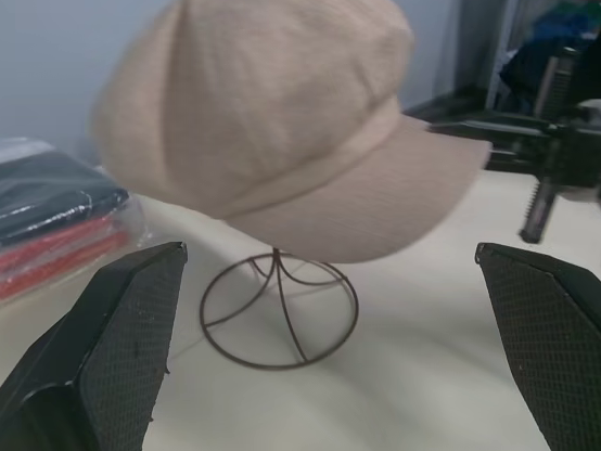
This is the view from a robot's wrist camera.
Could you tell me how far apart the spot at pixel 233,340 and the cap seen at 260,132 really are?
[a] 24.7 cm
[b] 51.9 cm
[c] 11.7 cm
a
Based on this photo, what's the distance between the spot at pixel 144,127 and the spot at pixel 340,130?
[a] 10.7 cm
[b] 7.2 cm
a
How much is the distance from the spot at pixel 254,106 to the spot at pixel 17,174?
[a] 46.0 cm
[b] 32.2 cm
a
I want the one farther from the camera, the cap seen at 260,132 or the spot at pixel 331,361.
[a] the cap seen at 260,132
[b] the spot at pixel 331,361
b
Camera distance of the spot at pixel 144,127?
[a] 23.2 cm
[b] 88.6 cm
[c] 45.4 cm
a
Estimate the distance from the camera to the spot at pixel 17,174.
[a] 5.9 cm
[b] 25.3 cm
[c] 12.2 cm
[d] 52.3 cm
d
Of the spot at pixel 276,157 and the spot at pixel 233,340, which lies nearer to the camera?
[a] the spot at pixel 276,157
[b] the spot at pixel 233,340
a
